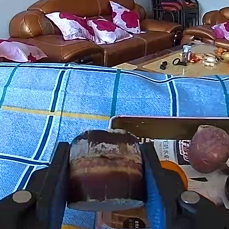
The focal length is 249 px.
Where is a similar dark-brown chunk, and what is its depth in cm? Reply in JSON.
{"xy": [105, 167], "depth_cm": 9.2}
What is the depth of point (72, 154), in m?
0.101
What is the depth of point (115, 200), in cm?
8.7
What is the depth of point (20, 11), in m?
2.506
